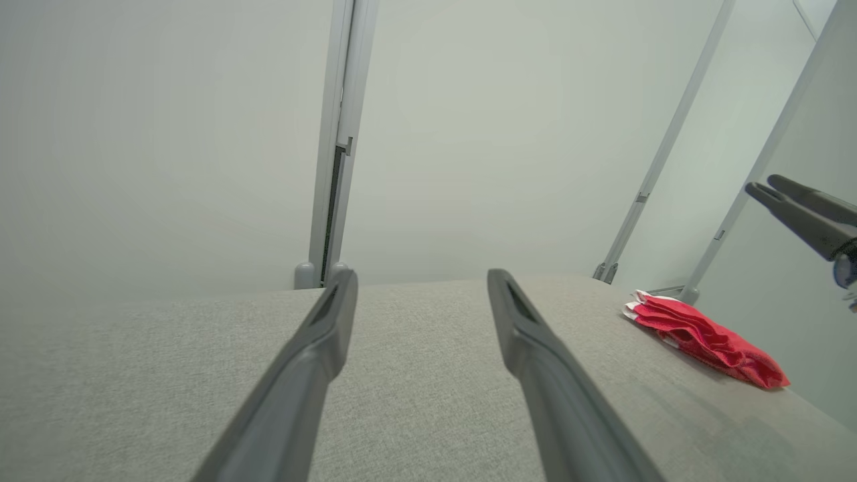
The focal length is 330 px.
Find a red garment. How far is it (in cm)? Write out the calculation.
Pixel: (685, 329)
Endpoints: (698, 360), (719, 325)
Apparent size = √((719 − 698)² + (360 − 325)²) = 41 px
True size ≈ 4.9 cm
Distance = focal length × true size ÷ apparent size = 330 × 4.9 ÷ 41 = 39.4 cm
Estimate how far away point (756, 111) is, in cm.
94.3
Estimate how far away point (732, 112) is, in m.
0.977
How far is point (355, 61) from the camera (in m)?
0.551
